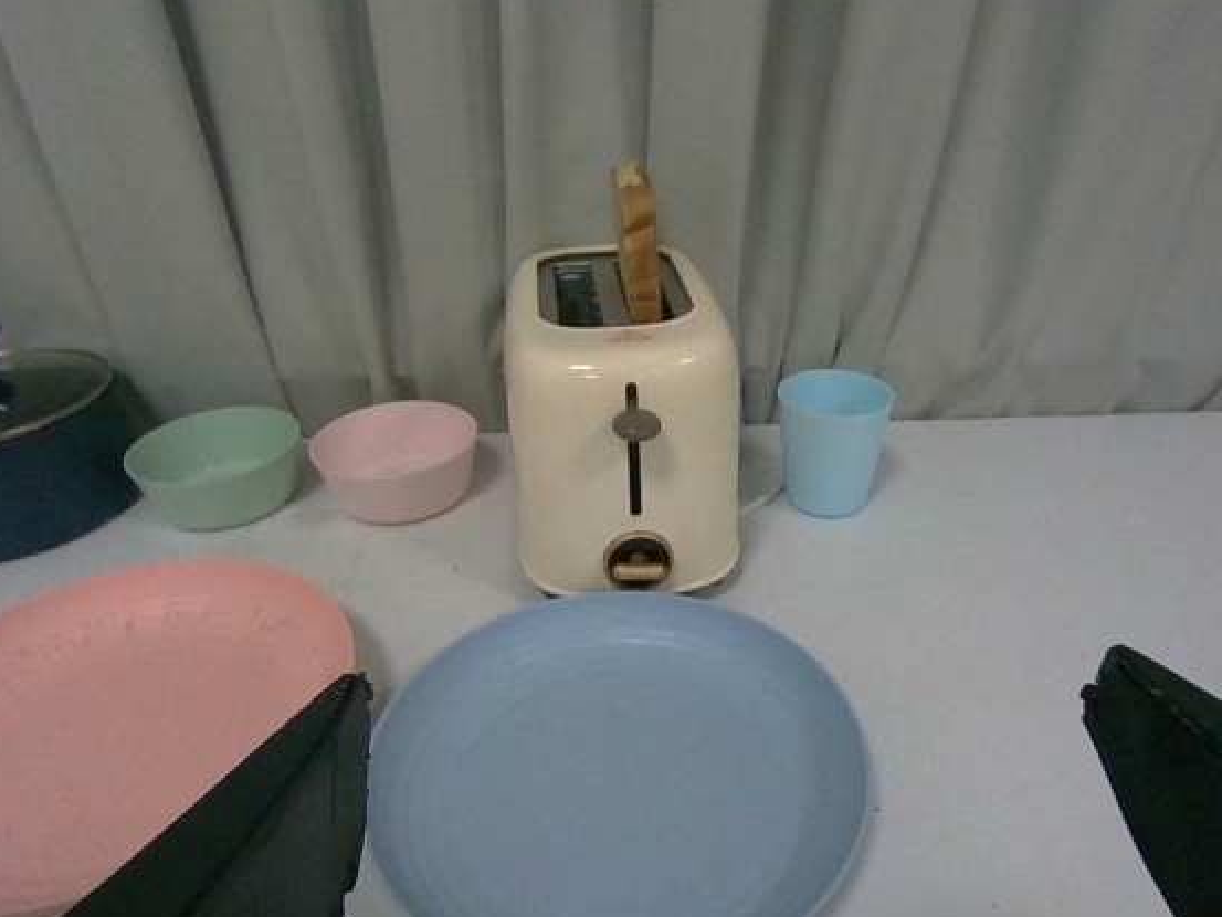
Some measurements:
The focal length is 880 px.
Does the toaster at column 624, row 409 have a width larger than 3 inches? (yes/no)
yes

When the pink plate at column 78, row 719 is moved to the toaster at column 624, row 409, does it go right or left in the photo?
right

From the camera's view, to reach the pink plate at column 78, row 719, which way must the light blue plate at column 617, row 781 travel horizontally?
left

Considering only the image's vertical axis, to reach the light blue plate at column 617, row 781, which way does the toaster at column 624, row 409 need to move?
down

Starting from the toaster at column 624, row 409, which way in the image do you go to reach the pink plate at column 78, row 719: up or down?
down

